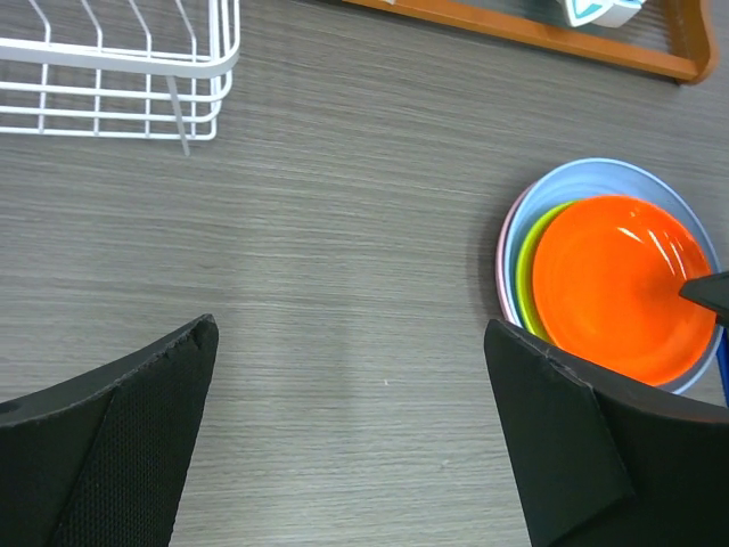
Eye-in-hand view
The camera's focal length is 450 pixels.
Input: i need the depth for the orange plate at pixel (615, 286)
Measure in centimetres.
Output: 36.2 centimetres or so.
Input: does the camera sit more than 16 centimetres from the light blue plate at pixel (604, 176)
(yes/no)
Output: Yes.
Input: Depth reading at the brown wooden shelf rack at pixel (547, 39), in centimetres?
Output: Maybe 41.3 centimetres.
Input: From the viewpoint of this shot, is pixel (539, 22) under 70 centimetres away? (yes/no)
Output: Yes.
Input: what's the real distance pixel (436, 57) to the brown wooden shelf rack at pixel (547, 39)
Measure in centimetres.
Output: Around 10.9 centimetres, point to point.
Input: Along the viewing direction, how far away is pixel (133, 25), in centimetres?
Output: Depth: 32.9 centimetres.
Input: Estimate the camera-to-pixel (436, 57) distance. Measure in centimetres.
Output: That's 40.1 centimetres.
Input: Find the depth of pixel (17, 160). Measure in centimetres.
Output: About 28.5 centimetres.
